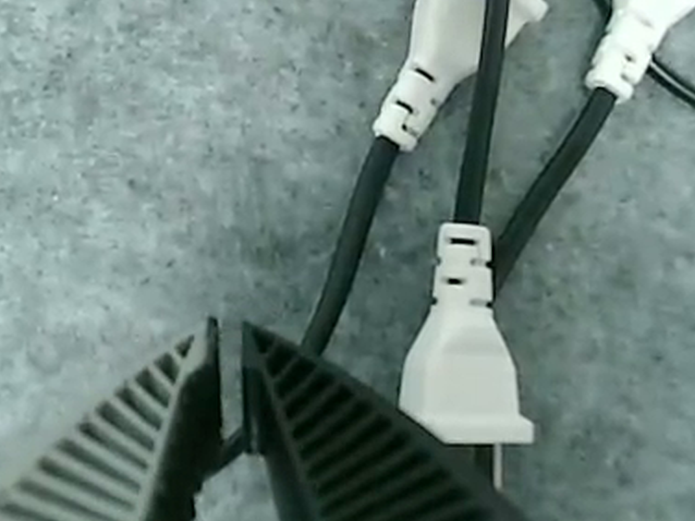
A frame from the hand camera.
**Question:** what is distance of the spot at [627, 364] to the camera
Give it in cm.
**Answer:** 14.6 centimetres

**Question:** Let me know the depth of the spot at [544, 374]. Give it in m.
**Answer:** 0.144 metres

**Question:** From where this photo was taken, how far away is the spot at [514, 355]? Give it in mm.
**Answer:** 143 millimetres

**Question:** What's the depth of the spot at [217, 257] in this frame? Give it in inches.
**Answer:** 5.3 inches

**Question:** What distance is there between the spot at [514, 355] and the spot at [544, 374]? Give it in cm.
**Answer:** 0.6 centimetres

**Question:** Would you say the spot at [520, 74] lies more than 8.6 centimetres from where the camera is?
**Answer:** yep

